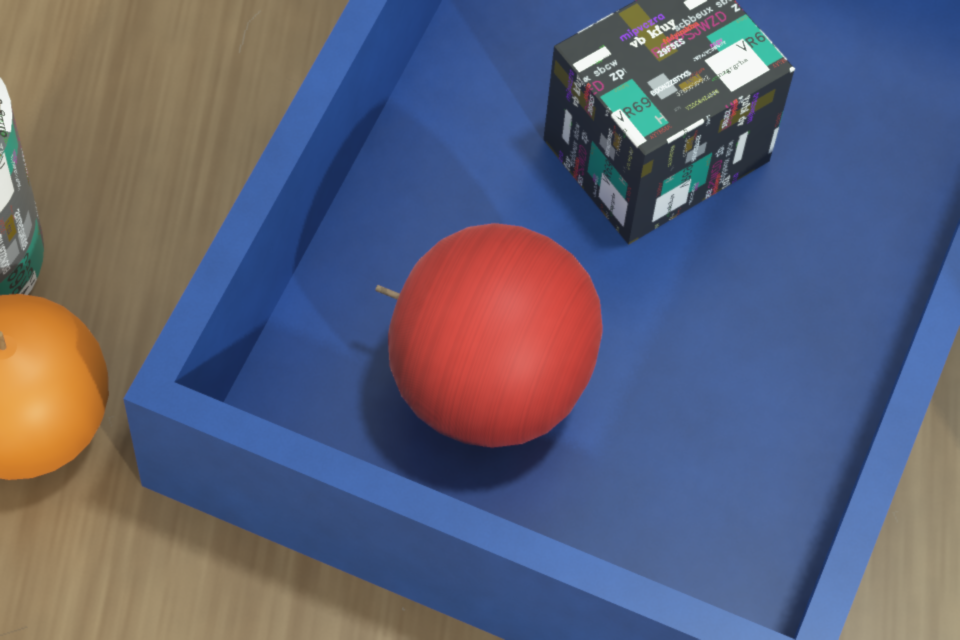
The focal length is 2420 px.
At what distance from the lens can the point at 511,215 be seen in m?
0.97

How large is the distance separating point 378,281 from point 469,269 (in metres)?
0.10

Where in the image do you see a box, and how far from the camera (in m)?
[664, 107], 0.916 m

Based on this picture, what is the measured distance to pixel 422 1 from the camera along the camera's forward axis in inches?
38.86

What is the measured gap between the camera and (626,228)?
959 mm

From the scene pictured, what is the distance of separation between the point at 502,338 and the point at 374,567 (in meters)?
0.10

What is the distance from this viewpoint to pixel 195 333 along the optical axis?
86.0cm

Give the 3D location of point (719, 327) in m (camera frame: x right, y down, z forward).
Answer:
(0.094, 0.003, 0.951)

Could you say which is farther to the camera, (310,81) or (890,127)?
(890,127)

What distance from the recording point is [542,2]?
1.02 metres

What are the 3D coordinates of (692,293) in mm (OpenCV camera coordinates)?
(84, -11, 958)

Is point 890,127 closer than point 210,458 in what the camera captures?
No

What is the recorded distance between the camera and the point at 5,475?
0.88 meters

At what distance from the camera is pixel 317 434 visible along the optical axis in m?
0.92

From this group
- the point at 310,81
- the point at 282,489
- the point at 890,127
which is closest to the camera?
the point at 282,489

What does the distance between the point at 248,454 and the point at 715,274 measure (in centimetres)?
22.2

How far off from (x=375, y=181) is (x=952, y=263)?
237mm

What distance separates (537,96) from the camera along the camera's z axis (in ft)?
3.28
